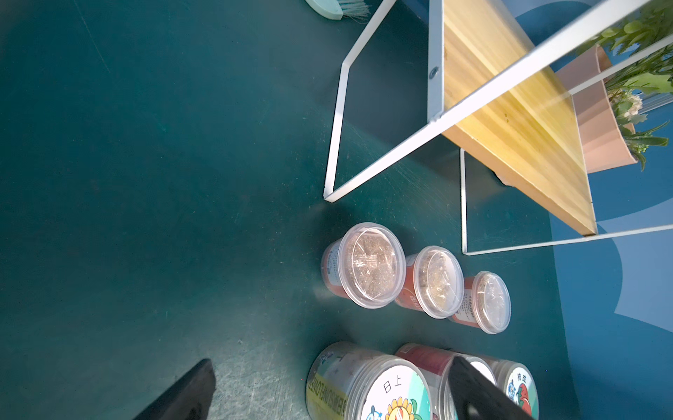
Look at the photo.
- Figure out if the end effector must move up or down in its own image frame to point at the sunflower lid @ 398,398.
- down
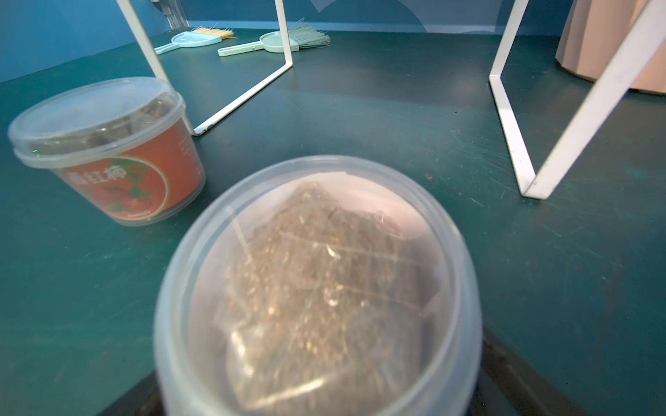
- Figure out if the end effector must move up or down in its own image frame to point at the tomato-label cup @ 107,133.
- up
